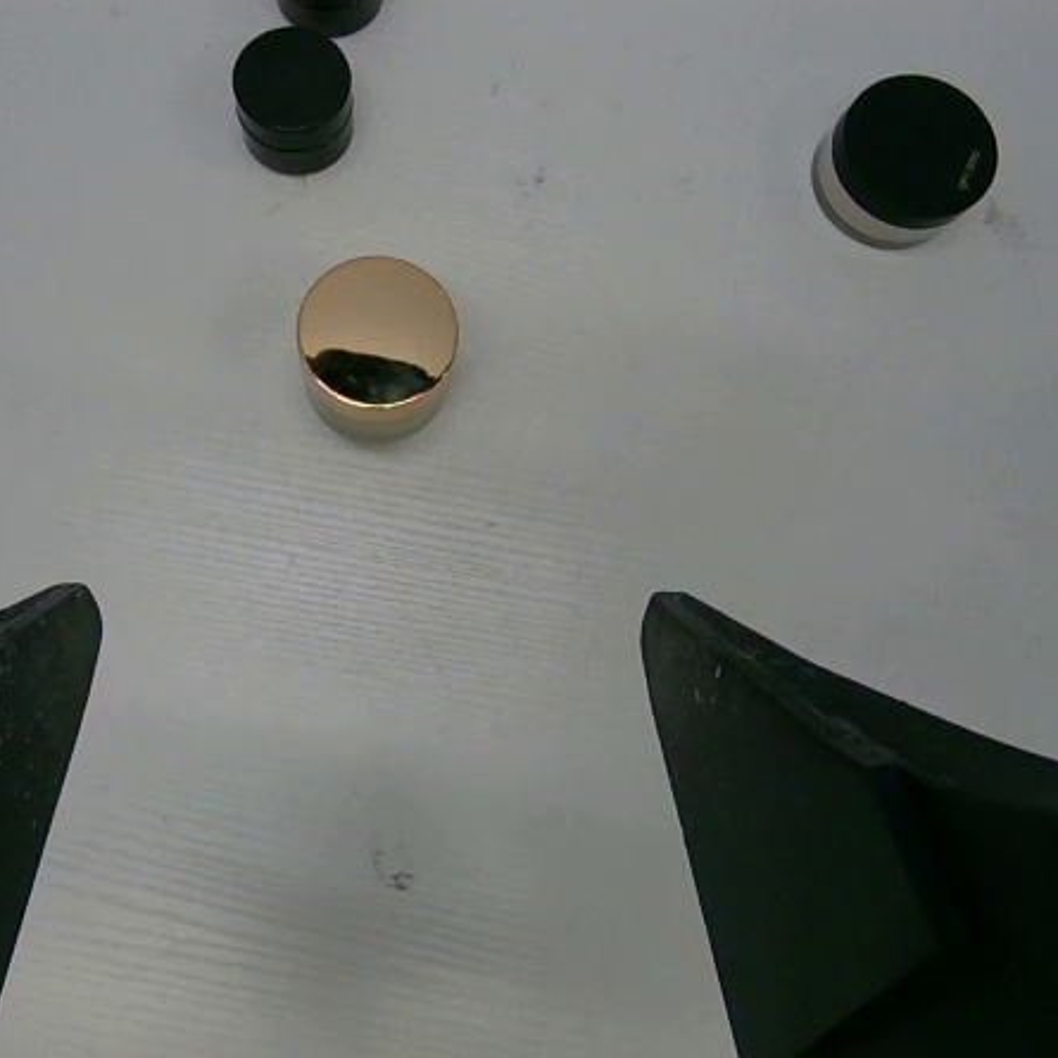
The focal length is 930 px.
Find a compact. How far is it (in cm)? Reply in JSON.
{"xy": [379, 345], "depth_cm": 30.9}
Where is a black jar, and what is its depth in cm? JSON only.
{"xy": [293, 98], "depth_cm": 34.2}
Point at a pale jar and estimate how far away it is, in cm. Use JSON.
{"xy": [907, 155], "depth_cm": 35.2}
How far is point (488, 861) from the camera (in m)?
0.321
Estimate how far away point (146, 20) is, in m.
0.382
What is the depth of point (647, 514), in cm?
34.7
